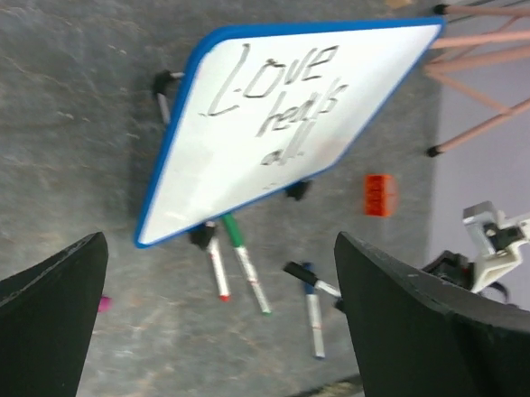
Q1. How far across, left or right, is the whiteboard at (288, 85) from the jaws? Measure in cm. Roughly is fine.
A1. That's 5 cm right.

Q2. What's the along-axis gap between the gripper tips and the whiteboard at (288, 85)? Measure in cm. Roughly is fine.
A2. It's 15 cm.

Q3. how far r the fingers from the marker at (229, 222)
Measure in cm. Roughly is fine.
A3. I estimate 27 cm.

